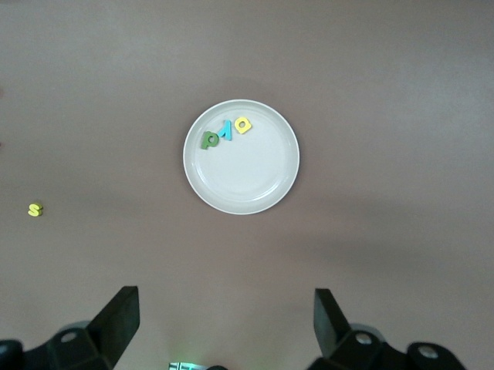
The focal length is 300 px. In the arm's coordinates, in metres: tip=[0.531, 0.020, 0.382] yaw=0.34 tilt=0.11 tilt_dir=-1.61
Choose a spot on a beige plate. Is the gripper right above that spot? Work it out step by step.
Beige plate: pixel (248, 181)
Going straight down, the gripper lands at: (249, 173)
Offset right in the picture ≈ -0.002 m
Offset up in the picture ≈ -0.015 m
Picture right, in the arm's axes = (cos(yaw), sin(yaw)) = (cos(0.34), sin(0.34)) = (0.943, 0.333)
Picture up, in the arm's axes = (-sin(yaw), cos(yaw)) = (-0.333, 0.943)
Move = offset right × picture right + offset up × picture up = -0.002 × (0.943, 0.333) + (-0.015) × (-0.333, 0.943) = (0.003, -0.015) m
New position = tip + move = (0.531, 0.020) + (0.003, -0.015) = (0.534, 0.005) m
Length of the move = √(0.003² + (-0.015)²) = 0.015 m
Lined up (within 0.02 m)? 0.015 < 0.02, so yes
